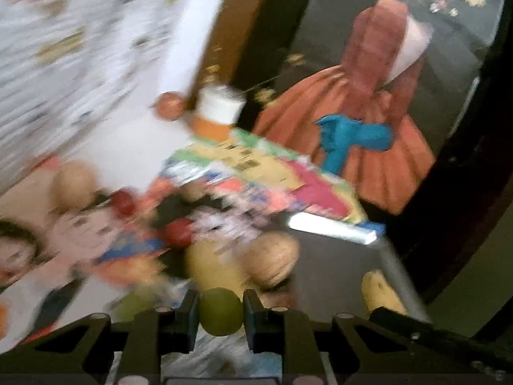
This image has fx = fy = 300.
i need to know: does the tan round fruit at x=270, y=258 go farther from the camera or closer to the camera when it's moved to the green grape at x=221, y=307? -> closer
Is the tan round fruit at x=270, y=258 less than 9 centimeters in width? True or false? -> true
